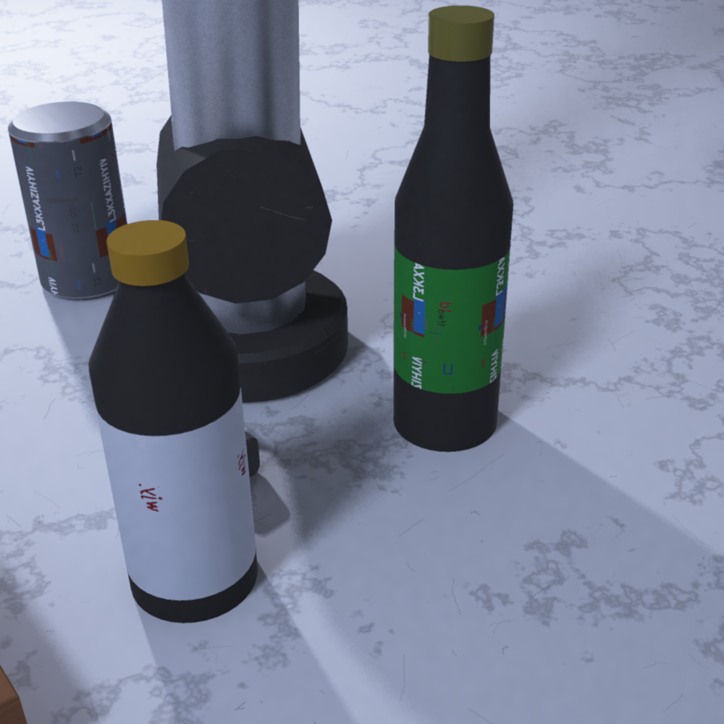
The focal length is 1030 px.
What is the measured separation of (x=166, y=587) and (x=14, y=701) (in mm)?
91

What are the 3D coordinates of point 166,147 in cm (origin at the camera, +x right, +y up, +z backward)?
(-11.3, 12.3, -59.4)

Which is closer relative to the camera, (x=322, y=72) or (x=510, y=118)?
(x=510, y=118)

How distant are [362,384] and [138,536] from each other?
0.215 m

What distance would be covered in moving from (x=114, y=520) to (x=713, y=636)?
29.6 centimetres

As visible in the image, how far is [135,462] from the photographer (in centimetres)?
42.4

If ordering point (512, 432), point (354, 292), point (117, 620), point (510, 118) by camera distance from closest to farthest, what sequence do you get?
point (117, 620) → point (512, 432) → point (354, 292) → point (510, 118)

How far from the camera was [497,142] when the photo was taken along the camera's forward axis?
95.0 cm

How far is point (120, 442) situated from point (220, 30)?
0.728 feet

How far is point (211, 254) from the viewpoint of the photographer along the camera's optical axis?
0.565m

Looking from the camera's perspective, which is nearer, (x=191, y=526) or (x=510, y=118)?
(x=191, y=526)

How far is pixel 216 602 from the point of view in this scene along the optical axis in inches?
18.56

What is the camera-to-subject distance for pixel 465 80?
1.555ft

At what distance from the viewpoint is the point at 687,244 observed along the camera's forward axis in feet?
2.552

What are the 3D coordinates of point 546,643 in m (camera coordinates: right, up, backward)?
(0.083, -0.126, -0.462)

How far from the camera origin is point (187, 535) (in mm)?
445

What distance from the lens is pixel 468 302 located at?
0.522m

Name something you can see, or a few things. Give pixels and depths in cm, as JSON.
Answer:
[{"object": "can", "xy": [69, 195], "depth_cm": 67.1}]
